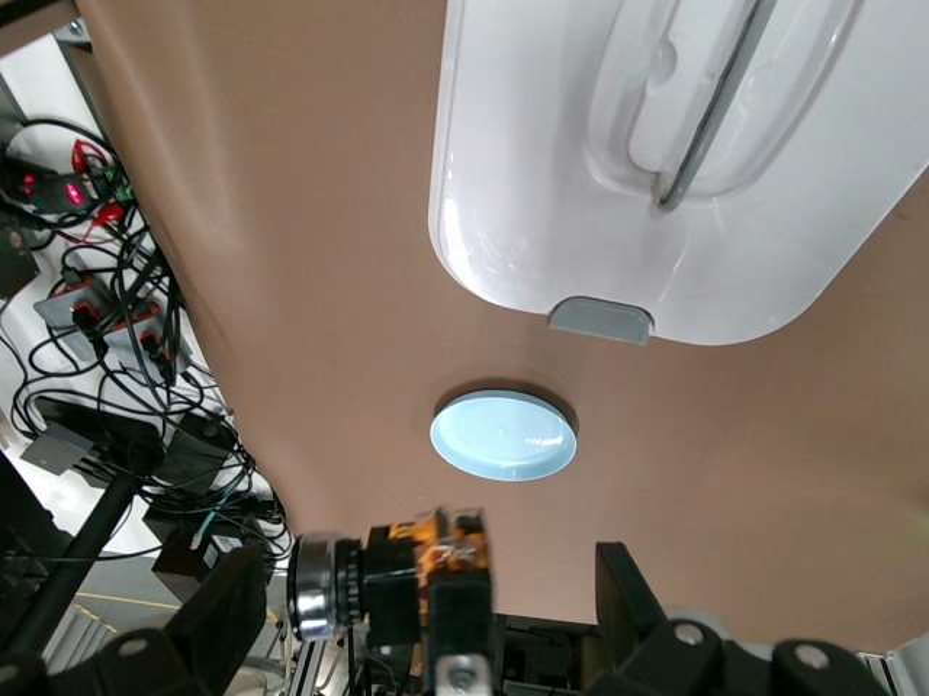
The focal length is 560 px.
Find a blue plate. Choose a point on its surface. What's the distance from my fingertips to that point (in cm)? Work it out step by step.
Where the fingertips would meet: pixel (430, 554), depth ≈ 16.4 cm
Blue plate: pixel (501, 435), depth ≈ 71.0 cm
Ahead = object depth - fingertip depth = 71.0 - 16.4 = 54.6 cm
Right of the fingertips ≈ 5.3 cm
Down from the fingertips ≈ 4.8 cm
Distance = √(ahead² + right² + down²) = √(54.6² + 5.3² + 4.8²) = 55.1 cm
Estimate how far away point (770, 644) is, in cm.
109.9
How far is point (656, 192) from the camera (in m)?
0.289
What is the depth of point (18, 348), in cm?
74.7
